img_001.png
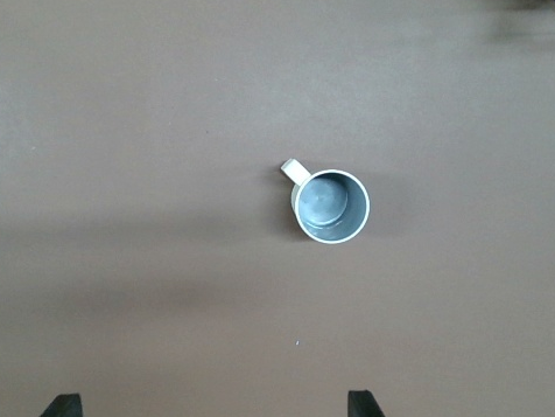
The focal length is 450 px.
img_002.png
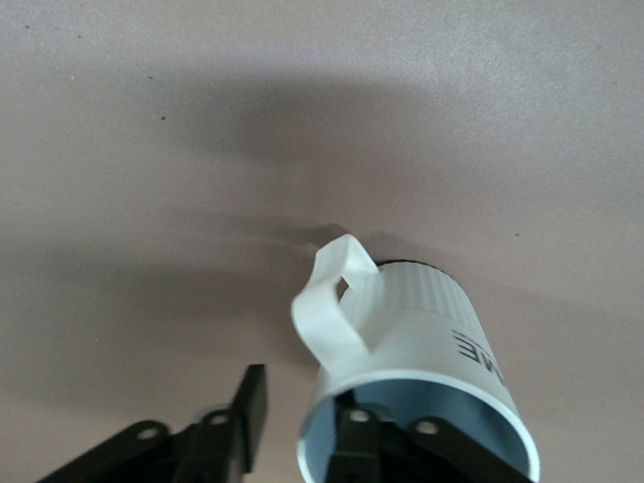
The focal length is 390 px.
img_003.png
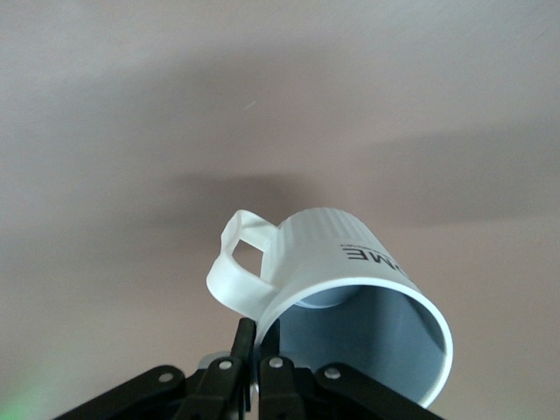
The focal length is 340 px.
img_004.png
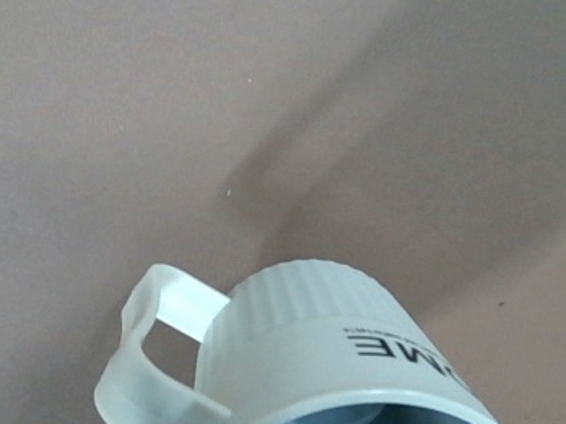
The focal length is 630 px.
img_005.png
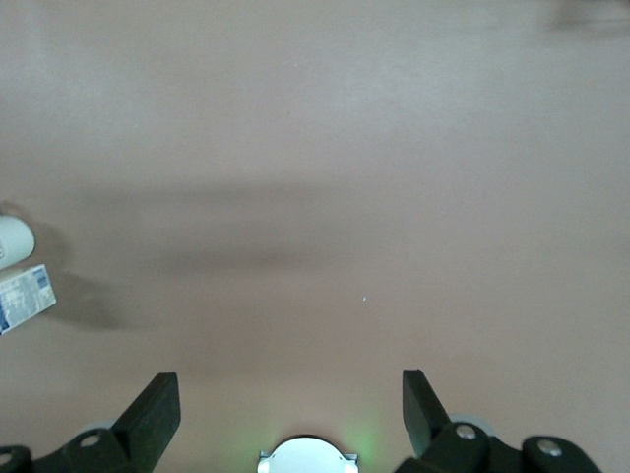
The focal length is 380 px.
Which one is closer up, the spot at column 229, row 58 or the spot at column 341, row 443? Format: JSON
{"estimate": "spot at column 229, row 58"}

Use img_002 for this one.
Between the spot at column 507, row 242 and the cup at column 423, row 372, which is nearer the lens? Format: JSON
{"estimate": "cup at column 423, row 372"}

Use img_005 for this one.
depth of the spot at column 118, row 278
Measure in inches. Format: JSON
{"estimate_in": 25.4}

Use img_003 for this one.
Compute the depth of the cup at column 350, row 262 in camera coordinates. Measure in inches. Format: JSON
{"estimate_in": 5.6}

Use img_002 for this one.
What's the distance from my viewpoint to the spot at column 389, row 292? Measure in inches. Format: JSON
{"estimate_in": 7.2}

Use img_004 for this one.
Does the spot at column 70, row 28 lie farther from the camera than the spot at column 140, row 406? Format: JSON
{"estimate": true}

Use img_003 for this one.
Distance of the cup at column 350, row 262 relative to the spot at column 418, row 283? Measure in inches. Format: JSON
{"estimate_in": 10.7}

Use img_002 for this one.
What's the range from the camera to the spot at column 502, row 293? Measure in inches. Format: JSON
{"estimate_in": 8.4}

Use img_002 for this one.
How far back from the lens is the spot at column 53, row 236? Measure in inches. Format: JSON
{"estimate_in": 9.4}

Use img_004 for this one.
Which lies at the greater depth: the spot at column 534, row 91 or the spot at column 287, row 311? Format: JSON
{"estimate": "spot at column 534, row 91"}

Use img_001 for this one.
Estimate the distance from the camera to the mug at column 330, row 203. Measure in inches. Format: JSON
{"estimate_in": 23.7}

